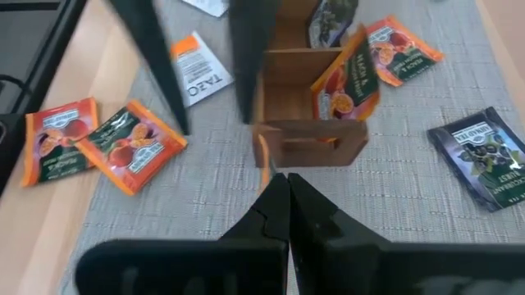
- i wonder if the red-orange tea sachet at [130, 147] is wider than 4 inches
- Nope.
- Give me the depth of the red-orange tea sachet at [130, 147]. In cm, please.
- 23.0 centimetres.
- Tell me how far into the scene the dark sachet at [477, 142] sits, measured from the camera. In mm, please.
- 218 millimetres.
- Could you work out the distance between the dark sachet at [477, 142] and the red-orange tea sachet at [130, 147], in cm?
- 29.3 centimetres.
